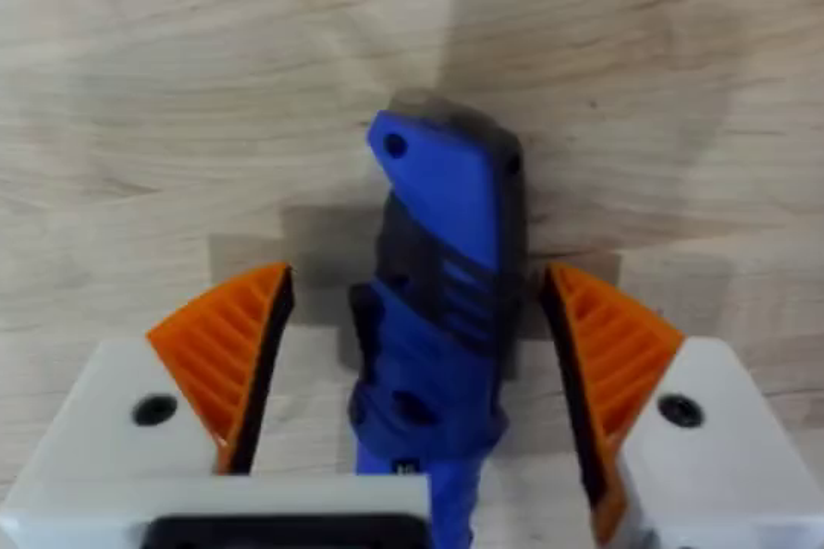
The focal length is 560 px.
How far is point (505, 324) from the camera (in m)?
0.176
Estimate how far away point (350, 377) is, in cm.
22.9
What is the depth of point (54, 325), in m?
0.226
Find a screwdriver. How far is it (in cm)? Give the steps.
Position in the image: (440, 290)
Edges: (355, 314), (516, 332)
Span in the image = √((516 - 355)² + (332 - 314)²) = 162 px
True span ≈ 5.2 cm
Depth = focal length × true span / span in the image = 560 × 5.2 / 162 = 18.0 cm
